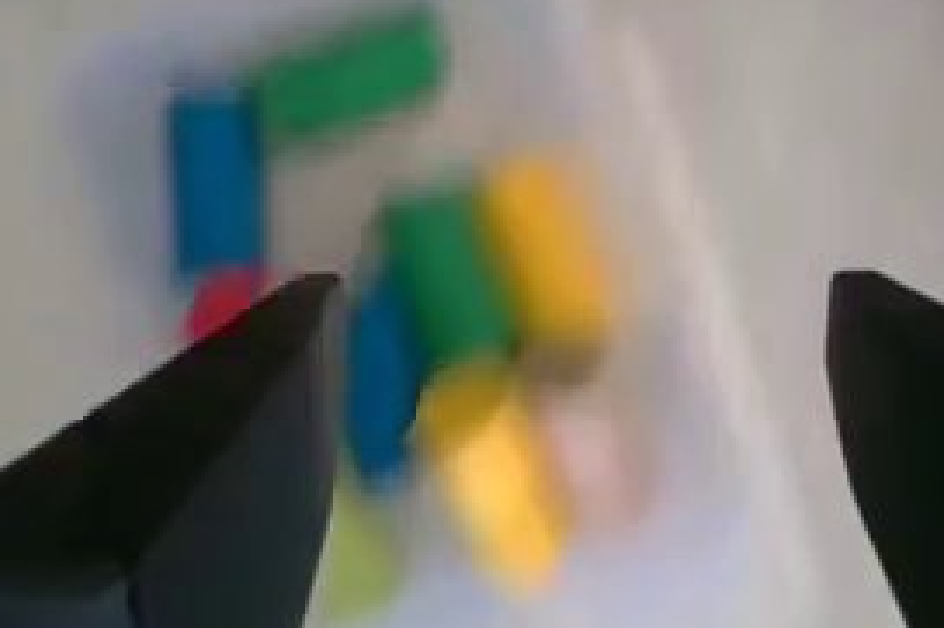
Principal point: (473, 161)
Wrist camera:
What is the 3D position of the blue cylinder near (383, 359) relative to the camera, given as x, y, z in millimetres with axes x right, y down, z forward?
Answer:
(-25, 61, 341)
